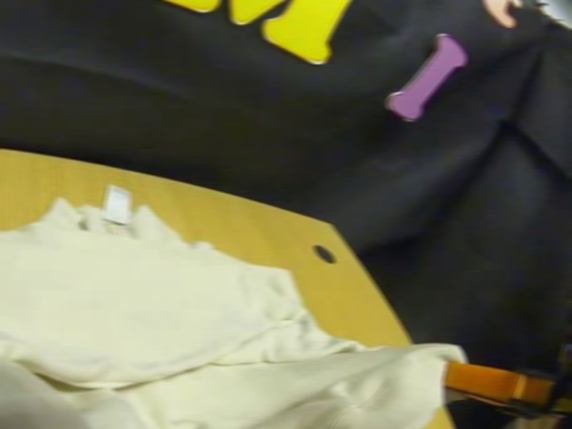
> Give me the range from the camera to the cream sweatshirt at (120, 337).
0.341 metres.
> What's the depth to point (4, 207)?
0.419 metres.
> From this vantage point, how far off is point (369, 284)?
0.898 metres.
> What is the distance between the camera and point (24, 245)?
0.360 metres.
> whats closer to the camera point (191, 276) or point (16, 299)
Point (16, 299).
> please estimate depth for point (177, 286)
0.462 metres.
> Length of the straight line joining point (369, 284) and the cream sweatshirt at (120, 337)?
0.657 metres.
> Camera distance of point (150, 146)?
0.659 metres.
